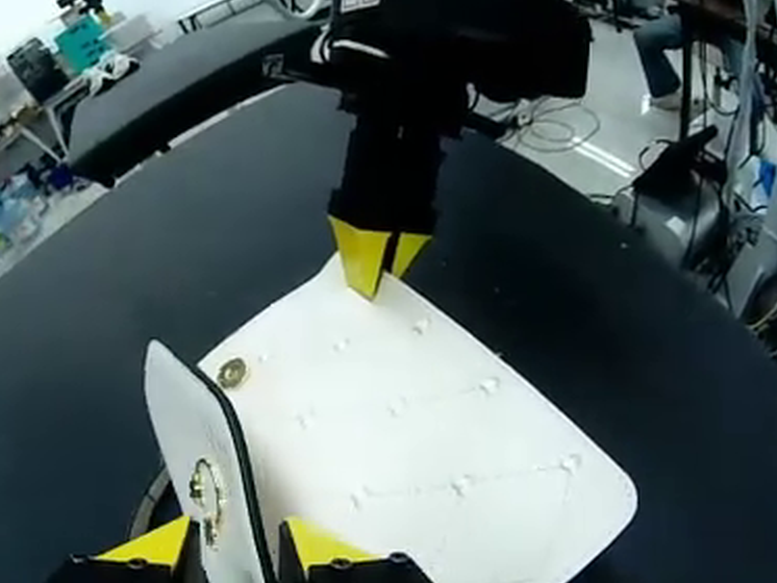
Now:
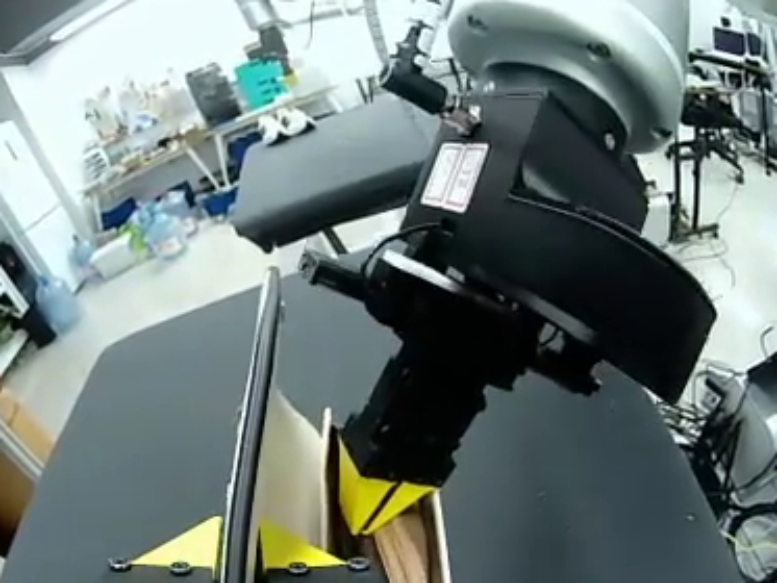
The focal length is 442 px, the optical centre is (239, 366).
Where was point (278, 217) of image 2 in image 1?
[113, 143]
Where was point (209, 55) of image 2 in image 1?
[27, 32]
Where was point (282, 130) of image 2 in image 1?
[107, 76]
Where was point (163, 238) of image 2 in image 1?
[16, 223]
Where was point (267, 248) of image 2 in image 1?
[109, 183]
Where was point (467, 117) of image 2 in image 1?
moved
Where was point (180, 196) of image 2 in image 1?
[24, 178]
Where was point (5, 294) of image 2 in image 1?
out of view
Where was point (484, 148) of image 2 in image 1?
moved
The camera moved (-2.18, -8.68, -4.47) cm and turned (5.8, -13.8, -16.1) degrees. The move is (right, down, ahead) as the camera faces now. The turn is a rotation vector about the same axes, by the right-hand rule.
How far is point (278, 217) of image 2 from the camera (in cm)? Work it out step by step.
Match in image 1: (113, 143)
Lens distortion: too large to triangulate
Depth ≈ 101.4 cm
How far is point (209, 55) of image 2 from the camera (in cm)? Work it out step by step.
Match in image 1: (27, 32)
Lens distortion: too large to triangulate
Depth ≈ 391.6 cm
